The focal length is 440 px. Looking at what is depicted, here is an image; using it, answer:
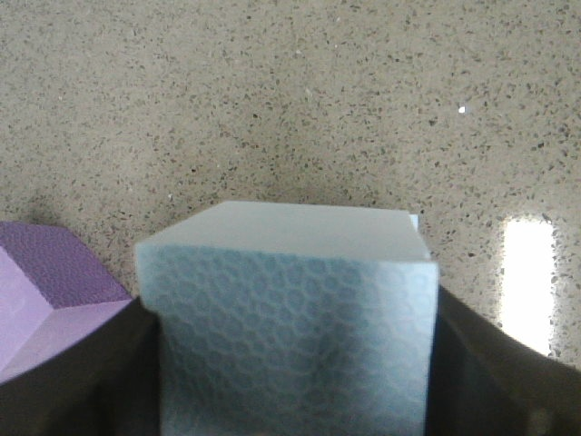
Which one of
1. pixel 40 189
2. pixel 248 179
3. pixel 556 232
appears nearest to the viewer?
pixel 556 232

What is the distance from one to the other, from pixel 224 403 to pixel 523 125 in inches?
7.57

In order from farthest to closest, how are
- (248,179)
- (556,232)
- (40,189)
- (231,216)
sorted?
(40,189) → (248,179) → (556,232) → (231,216)

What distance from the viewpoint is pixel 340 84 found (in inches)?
9.37

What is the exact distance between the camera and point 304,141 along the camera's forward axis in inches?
9.35

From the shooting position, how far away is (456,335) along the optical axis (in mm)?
83

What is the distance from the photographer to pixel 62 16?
28.5 cm

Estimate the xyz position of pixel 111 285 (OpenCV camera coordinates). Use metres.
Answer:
(-0.096, 0.047, 0.239)

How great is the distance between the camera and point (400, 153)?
22.6cm

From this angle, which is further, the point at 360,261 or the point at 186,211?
the point at 186,211

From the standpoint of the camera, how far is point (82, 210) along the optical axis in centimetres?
26.0

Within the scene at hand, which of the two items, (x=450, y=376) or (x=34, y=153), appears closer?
(x=450, y=376)

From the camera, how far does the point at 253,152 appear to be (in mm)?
243

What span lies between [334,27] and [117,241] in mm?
169

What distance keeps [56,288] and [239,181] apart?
10.0cm

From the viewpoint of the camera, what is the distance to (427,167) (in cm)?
22.2

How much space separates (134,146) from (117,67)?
0.170 feet

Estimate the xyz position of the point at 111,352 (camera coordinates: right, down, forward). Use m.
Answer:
(-0.031, 0.027, 0.077)

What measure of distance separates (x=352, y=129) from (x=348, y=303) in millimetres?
161

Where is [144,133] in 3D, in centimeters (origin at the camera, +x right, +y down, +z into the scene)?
(-8.5, -3.7, 25.9)

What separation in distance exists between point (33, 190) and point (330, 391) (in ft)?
0.816

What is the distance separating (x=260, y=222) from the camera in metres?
0.110

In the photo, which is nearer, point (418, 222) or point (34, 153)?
point (418, 222)
